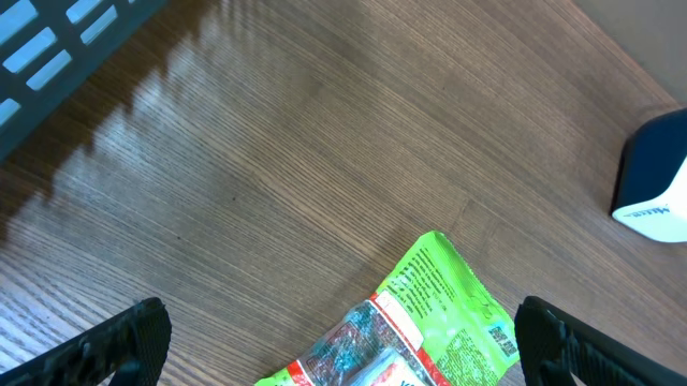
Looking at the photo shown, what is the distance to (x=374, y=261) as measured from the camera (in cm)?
27.7

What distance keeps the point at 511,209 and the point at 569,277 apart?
91 mm

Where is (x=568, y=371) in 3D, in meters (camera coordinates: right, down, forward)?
(0.049, 0.039, 0.076)

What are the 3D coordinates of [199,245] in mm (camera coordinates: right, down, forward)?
(-100, 36, 240)

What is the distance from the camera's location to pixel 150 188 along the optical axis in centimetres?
23.7

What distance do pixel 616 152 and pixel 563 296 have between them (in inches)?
7.03

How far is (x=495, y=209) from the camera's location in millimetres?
320

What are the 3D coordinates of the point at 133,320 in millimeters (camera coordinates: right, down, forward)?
(-49, 29, 80)

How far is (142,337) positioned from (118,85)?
0.723 feet

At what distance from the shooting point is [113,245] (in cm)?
22.5

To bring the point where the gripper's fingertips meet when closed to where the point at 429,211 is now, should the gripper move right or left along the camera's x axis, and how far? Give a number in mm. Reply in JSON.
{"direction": "right", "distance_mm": 74}

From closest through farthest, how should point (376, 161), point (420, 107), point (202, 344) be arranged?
point (202, 344)
point (376, 161)
point (420, 107)

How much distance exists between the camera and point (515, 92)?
349mm

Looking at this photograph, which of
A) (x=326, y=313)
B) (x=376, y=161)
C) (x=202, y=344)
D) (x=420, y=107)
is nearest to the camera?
(x=202, y=344)

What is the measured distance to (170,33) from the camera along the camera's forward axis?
0.26 metres

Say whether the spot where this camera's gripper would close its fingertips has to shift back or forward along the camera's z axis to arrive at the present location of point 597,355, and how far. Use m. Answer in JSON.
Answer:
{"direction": "back", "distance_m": 0.029}

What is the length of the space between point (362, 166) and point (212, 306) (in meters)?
0.15

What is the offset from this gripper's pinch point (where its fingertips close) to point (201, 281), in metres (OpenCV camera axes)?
(-0.097, 0.026, 0.142)

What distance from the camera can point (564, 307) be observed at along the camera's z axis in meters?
0.33

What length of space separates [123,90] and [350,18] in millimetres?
190

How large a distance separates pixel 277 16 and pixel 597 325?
1.348ft

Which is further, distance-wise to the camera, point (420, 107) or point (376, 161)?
point (420, 107)

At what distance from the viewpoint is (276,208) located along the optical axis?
260 mm

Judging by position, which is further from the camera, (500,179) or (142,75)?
(500,179)

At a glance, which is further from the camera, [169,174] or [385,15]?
[385,15]

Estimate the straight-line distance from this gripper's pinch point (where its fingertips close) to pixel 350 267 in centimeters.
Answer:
17.7

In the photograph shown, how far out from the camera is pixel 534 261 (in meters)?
0.33
